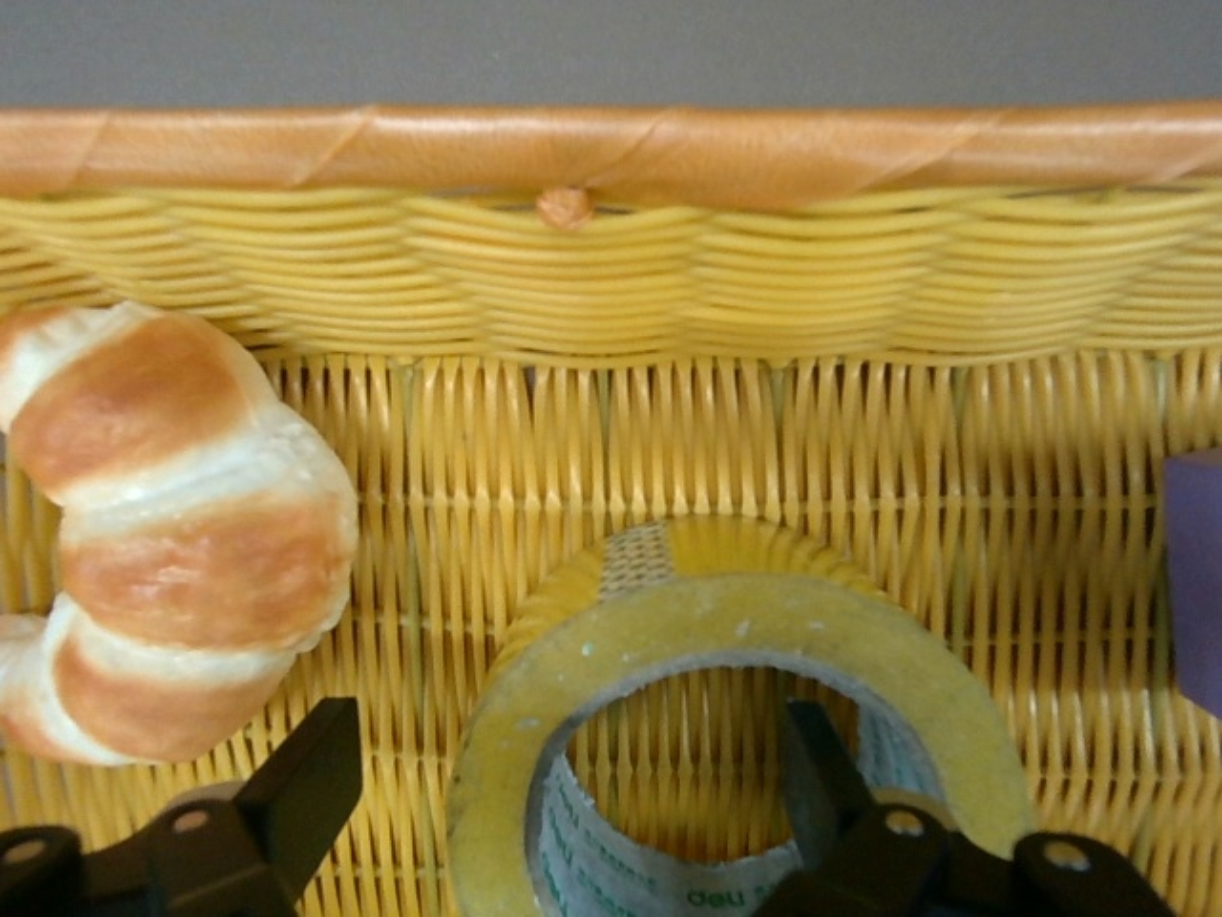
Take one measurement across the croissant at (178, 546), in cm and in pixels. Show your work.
True span ~ 9.1 cm
Opposite edges: (178, 314), (178, 761)
Apparent span = 761 - 314 = 447 px
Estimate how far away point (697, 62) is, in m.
0.168
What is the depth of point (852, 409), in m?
0.175
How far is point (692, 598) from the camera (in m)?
0.134
